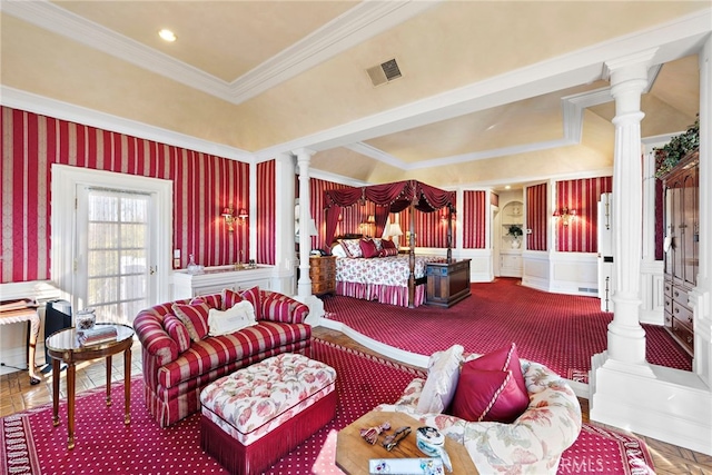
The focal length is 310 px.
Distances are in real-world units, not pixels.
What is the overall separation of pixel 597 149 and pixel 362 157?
4947 millimetres

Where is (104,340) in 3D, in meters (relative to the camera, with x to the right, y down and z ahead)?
(-1.79, 0.73, 2.19)

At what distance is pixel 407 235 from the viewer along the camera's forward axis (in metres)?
9.60

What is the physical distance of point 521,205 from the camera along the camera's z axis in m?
9.93

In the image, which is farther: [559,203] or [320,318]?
[559,203]

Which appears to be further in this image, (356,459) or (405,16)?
(405,16)

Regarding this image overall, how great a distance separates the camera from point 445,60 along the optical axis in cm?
300

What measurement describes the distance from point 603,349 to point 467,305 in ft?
8.00

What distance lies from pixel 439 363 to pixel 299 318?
76.0 inches

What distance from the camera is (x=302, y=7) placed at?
2.85 metres

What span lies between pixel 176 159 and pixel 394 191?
11.3ft

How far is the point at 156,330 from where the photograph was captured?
8.23 feet

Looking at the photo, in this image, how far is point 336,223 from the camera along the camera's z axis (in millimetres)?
7406

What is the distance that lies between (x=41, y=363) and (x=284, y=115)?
160 inches

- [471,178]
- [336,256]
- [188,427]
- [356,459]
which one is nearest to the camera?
[356,459]

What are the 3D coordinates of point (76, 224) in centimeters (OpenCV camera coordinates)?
(-332, -16, 366)

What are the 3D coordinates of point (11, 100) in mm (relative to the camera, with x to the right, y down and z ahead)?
(-3559, -1414, 3189)

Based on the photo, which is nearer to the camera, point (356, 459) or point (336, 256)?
point (356, 459)

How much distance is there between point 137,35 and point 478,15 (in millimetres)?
3339

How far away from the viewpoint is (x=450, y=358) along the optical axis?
1.78m

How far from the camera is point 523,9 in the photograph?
96.6 inches

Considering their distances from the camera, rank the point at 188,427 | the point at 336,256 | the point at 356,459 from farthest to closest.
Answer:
the point at 336,256
the point at 188,427
the point at 356,459

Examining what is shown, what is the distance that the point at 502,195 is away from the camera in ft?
33.0
